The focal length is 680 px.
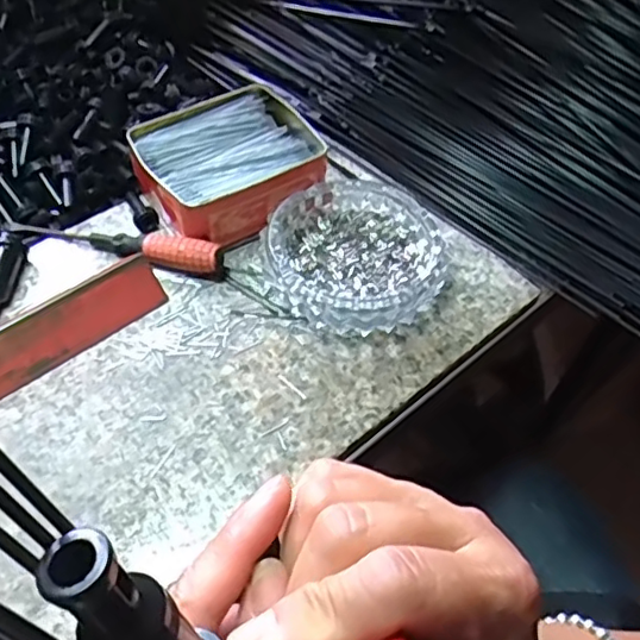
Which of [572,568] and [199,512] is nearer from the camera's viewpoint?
[199,512]

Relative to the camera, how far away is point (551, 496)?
53.2 cm

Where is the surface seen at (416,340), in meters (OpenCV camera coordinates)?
(0.065, 0.014, 0.453)

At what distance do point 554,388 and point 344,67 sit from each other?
820 mm

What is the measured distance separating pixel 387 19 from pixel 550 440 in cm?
92.1

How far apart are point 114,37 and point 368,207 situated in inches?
10.53

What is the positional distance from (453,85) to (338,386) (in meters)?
0.321

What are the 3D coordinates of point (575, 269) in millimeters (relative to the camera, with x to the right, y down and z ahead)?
(186, -37, 495)

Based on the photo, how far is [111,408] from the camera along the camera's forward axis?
1.341ft

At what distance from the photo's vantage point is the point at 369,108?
59.1 cm

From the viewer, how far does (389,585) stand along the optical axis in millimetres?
159

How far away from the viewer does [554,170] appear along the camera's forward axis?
1.810 feet

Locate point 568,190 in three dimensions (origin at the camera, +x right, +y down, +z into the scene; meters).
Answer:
(0.197, -0.103, 0.542)

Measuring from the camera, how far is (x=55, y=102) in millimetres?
519

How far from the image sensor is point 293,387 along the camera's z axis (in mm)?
424

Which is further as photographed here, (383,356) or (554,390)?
(554,390)

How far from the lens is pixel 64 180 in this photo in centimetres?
50.8

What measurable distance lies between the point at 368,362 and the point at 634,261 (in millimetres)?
225

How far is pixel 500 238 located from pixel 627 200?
10.8 centimetres

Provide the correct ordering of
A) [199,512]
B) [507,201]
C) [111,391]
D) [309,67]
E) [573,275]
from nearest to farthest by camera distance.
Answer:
1. [199,512]
2. [111,391]
3. [573,275]
4. [507,201]
5. [309,67]

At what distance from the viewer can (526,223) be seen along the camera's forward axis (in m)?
0.527

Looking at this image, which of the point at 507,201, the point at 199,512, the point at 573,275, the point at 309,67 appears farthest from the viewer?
the point at 309,67

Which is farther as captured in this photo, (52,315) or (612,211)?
(612,211)
